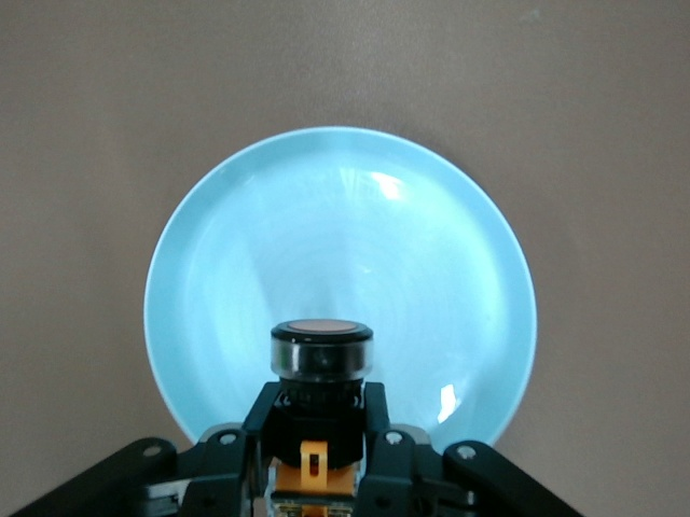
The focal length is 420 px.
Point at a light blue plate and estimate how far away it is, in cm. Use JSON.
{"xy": [348, 223], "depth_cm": 20.5}
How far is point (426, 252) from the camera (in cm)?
20.4
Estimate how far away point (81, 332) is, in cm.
22.8
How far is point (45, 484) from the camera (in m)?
0.242
